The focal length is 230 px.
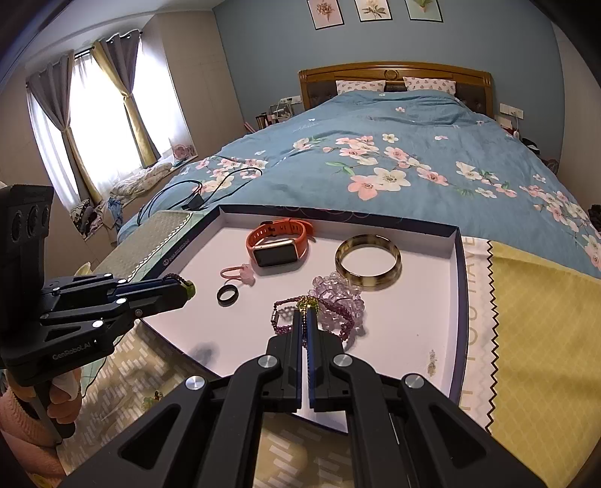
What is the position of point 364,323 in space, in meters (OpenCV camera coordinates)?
(0.047, 0.048, 0.166)

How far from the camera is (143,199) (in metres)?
1.692

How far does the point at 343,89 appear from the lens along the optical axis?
155.7 cm

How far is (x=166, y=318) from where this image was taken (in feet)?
0.674

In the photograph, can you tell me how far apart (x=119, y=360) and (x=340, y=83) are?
7.308 ft

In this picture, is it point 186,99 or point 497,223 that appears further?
point 186,99

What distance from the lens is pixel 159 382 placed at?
0.500 feet

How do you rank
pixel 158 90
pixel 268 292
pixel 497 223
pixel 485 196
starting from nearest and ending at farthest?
pixel 268 292 < pixel 497 223 < pixel 485 196 < pixel 158 90

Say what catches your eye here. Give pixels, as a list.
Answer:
- purple bracelet (319,317)
- yellow-green bead charm (308,302)

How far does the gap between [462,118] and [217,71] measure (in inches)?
99.88

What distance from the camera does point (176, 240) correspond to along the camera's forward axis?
0.321 metres

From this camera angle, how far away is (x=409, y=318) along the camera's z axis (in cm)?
15.9

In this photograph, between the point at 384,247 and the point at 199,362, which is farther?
the point at 384,247

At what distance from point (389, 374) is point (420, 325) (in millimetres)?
46

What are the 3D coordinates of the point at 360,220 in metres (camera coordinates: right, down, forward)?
(0.059, -0.039, 0.223)

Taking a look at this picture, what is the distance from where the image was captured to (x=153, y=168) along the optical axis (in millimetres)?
1749

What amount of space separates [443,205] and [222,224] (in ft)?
1.259

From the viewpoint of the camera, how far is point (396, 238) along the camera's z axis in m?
0.212
